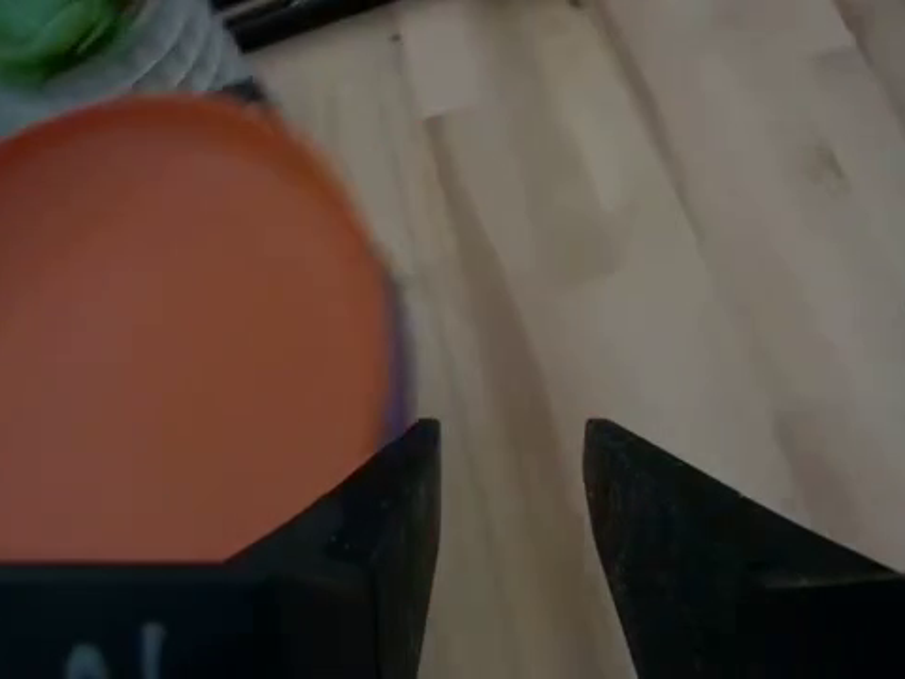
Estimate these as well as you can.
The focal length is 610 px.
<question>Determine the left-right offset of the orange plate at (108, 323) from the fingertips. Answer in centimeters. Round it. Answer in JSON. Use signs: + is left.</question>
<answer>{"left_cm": 14}</answer>
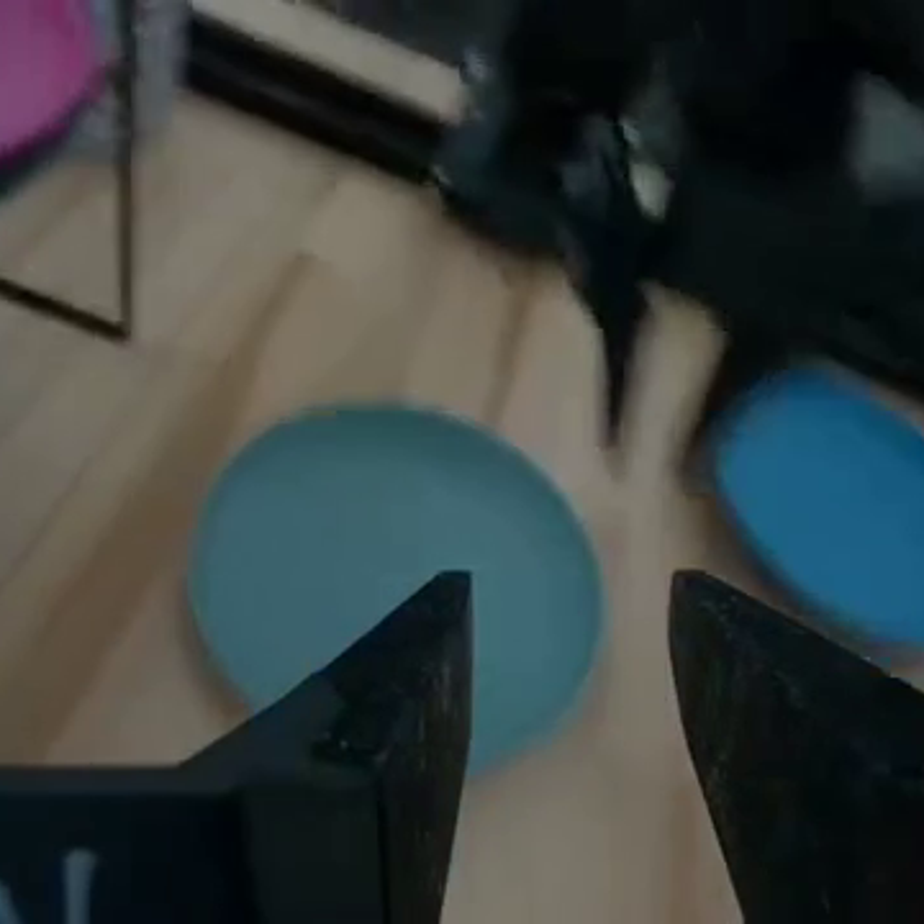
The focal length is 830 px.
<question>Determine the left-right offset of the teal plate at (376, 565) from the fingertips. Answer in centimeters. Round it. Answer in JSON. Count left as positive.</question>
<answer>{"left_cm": 7}</answer>
